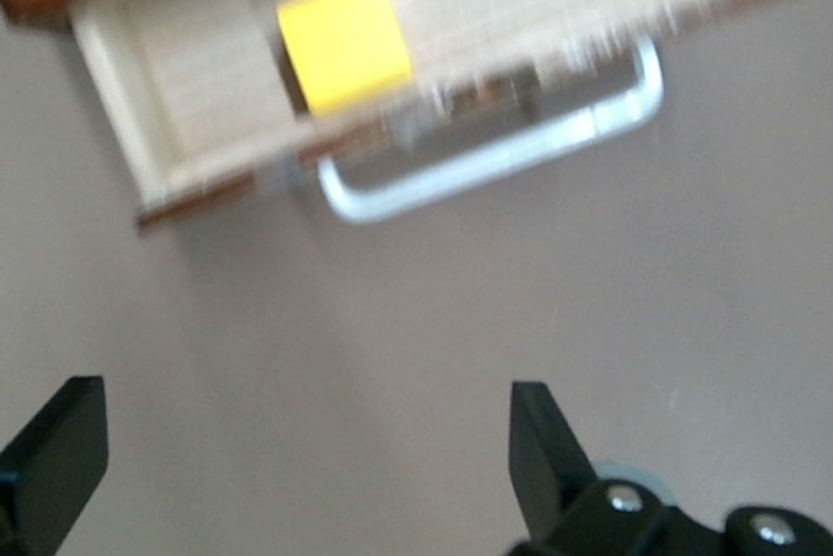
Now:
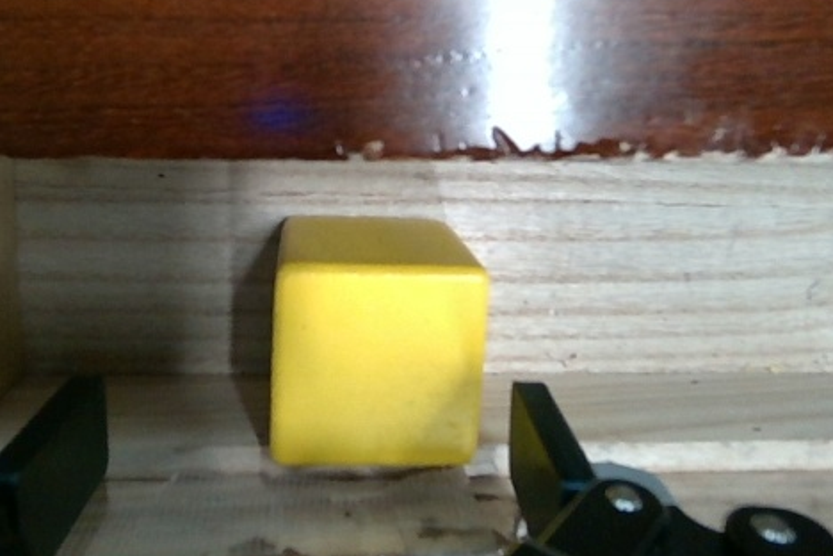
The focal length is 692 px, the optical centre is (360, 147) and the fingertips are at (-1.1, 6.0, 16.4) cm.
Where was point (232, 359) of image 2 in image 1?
[291, 105]
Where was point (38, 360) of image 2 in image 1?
[192, 146]
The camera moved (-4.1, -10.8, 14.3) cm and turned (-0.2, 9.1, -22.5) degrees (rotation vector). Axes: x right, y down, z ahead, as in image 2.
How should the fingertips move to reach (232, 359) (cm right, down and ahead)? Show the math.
Match in image 1: (291, 105)
Lens distortion: small
Without the rotation = (291, 105) rotated by (0.2, -9.1, 22.5) degrees = (203, 56)
Parallax in y = 56 − 359 = -303 px
Pixels from centre = 56 − 147 = -91 px
Depth = (focal length × move down − pixels from centre × move ahead) / parallax = (692 × (-10.8) − (-91) × 14.3) / (-303) = (-7473.6 − (-1301.3)) / (-303) = -6172.3 / (-303) = 20.4 cm
Right of the camera = (x − centre x) × depth / focal length = (232 − 360) × 20.4 / 692 = -3.8 cm
Down from the camera = (y − centre y) × depth / focal length = (359 − 147) × 20.4 / 692 = 6.2 cm
Offset = (right, down, depth) − fingertips = (-3.8, 6.2, 20.4) − (-1.1, 6.0, 16.4) = (-2.7, 0.2, 4.0) cm
Would closing now pinch that exact spot? no
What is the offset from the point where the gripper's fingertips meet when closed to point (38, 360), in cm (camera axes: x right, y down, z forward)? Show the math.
Match in image 1: (192, 146)
Lens distortion: small
Without the rotation = (192, 146) rotated by (0.2, -9.1, 22.5) degrees = (87, 54)
Parallax in y = 54 − 360 = -306 px
Pixels from centre = 54 − 147 = -93 px
Depth = (focal length × move down − pixels from centre × move ahead) / parallax = (692 × (-10.8) − (-93) × 14.3) / (-306) = (-7473.6 − (-1329.9)) / (-306) = -6143.7 / (-306) = 20.1 cm
Right of the camera ≈ -9.5 cm
Down from the camera ≈ 6.3 cm
Offset = (right, down, depth) − fingertips = (-9.5, 6.3, 20.1) − (-1.1, 6.0, 16.4) = (-8.4, 0.3, 3.7) cm
Would closing now pinch that exact spot? no
